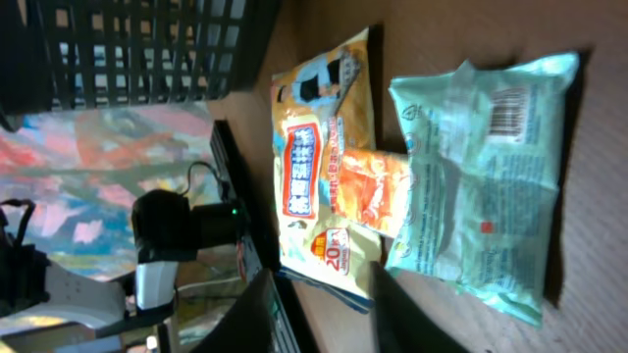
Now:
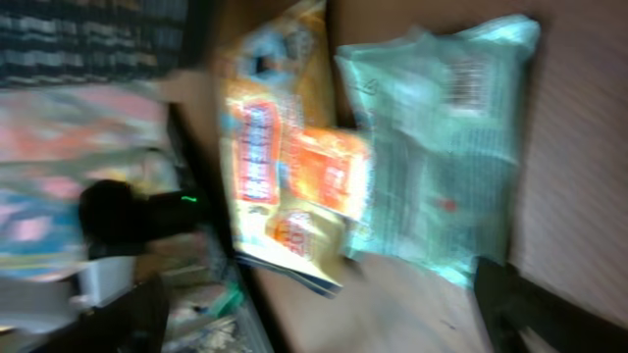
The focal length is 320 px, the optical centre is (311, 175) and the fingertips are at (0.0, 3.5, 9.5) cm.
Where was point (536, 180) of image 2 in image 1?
[576, 206]
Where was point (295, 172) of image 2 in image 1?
[334, 189]
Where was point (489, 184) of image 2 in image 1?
[525, 208]
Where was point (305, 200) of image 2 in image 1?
[343, 216]
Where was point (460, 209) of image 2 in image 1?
[496, 230]
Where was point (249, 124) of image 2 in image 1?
[291, 142]
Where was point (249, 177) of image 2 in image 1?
[290, 193]
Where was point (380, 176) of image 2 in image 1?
[416, 196]
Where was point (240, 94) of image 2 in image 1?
[285, 115]
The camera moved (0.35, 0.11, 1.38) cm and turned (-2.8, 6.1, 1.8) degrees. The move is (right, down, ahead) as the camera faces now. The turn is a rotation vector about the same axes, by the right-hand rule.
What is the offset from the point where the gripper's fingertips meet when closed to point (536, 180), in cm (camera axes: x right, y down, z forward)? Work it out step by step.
In image 1: (576, 206)
Lens distortion: small, but the point shifts too little to triangulate reliably
Depth ≈ 14.4 cm
Right of the camera ≈ 10.3 cm
Down from the camera ≈ 0.3 cm
Offset = (right, down, depth) - fingertips = (10.3, 0.3, 14.4) - (0.0, 3.5, 9.5) = (10.3, -3.2, 4.9) cm
Between the fingers? no
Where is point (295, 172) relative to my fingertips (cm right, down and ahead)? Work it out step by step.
In image 1: (334, 189)
Lens distortion: small
Without the rotation = (334, 189) rotated by (2.8, -6.1, -1.8) degrees = (300, 173)
Parallax in x = 300 - 295 = 5 px, too small to triangulate
Depth ≈ 24.1 cm
Right of the camera = (x - centre x) · depth / focal length = (295 - 311) · 24.1 / 320 = -1.2 cm
Down from the camera = (y - centre y) · depth / focal length = (172 - 175) · 24.1 / 320 = -0.2 cm
Offset = (right, down, depth) - fingertips = (-1.2, -0.2, 24.1) - (0.0, 3.5, 9.5) = (-1.2, -3.7, 14.6) cm
Between the fingers? no
